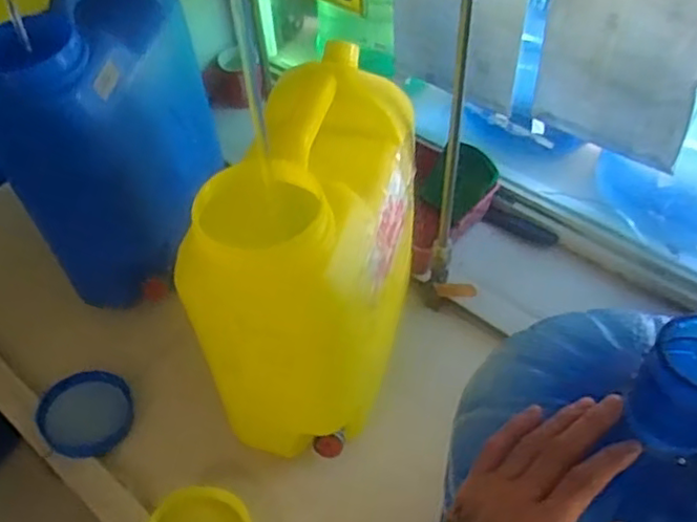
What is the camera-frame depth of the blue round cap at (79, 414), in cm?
91.0
